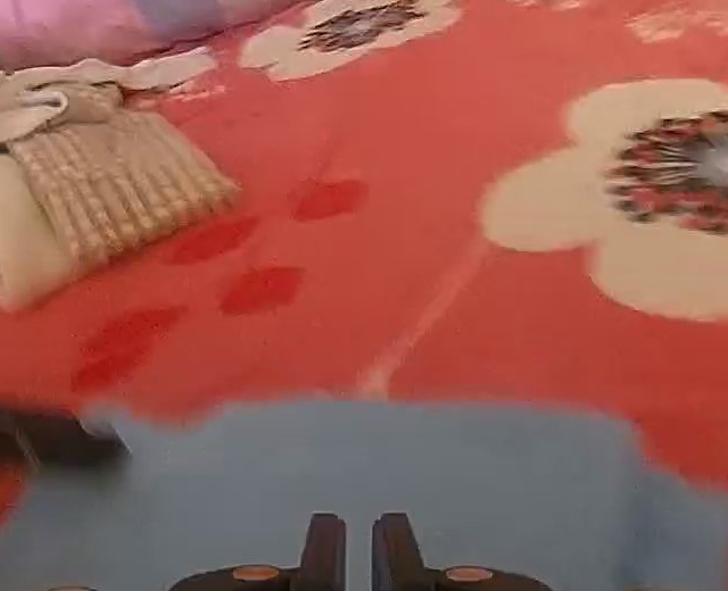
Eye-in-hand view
* **range pixel (527, 389) to pixel (667, 116) (inches):** 9
* **estimated depth of pixel (193, 235) (inches):** 20
* **depth diff pixel (77, 279) - pixel (527, 389) (inches):** 7
* **more remote of pixel (406, 383) and pixel (667, 116):** pixel (667, 116)
* **pixel (406, 383) / pixel (77, 279) distance (inches):** 10
* **distance camera to pixel (109, 288) (inches):** 19
* **range to pixel (218, 192) (inches):** 20
